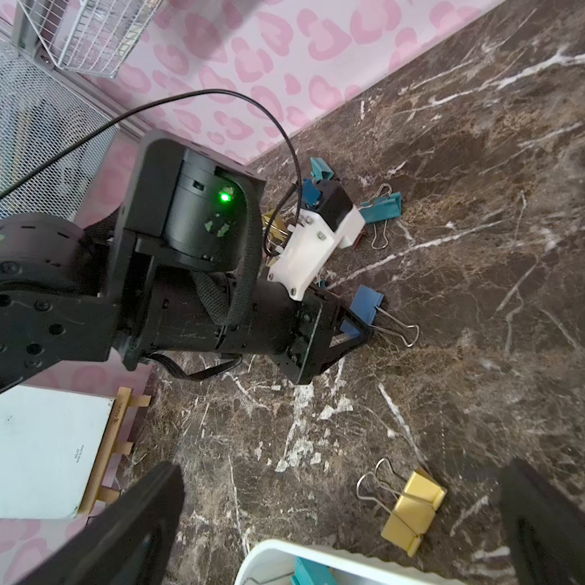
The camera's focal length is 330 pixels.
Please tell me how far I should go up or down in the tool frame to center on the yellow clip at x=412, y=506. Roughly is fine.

down: 15 centimetres

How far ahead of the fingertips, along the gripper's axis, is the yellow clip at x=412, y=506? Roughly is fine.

9 centimetres

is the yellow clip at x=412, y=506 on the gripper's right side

yes

